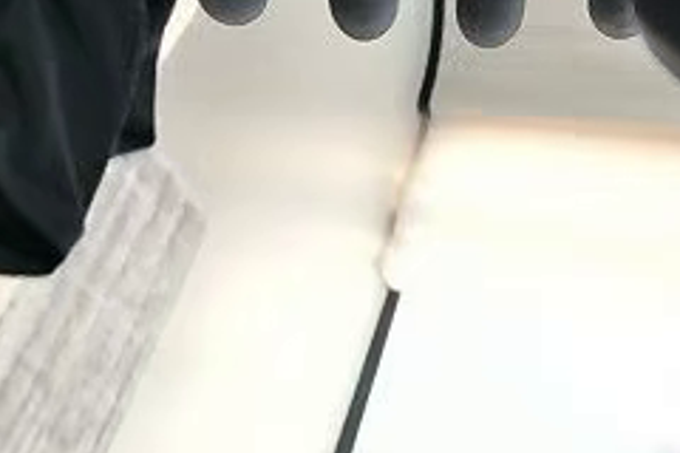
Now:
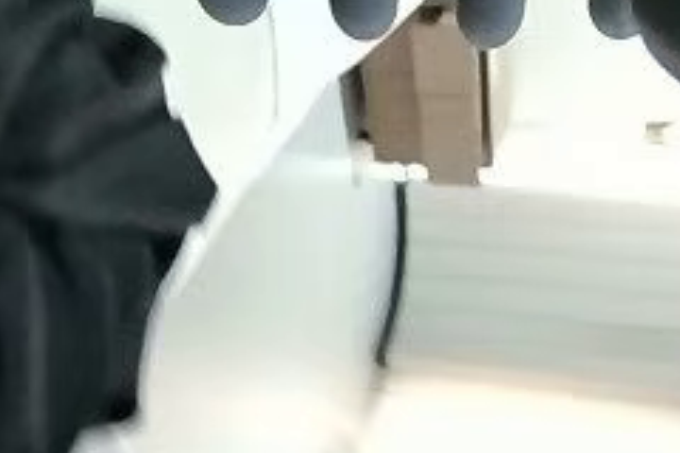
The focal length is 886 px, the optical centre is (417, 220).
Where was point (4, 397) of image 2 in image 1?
[30, 117]
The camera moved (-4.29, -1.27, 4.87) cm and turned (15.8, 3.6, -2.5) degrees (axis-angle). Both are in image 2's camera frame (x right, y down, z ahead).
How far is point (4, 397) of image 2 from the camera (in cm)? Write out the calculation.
Same point in image 1: (30, 117)
Lens distortion: small
With the camera's turn undone = (30, 117) rotated by (-15.8, -3.6, 2.5) degrees = (-40, 345)
Shift in y = 345 − 397 = -52 px
Pixels from centre = 345 − 220 = 125 px
Depth = (focal length × move down − pixels from centre × move ahead) ÷ shift = (886 × (-1.27) − 125 × 4.87) ÷ (-52) = (-1125.22 − 608.75) ÷ (-52) = -1733.97 ÷ (-52) = 33.3 cm
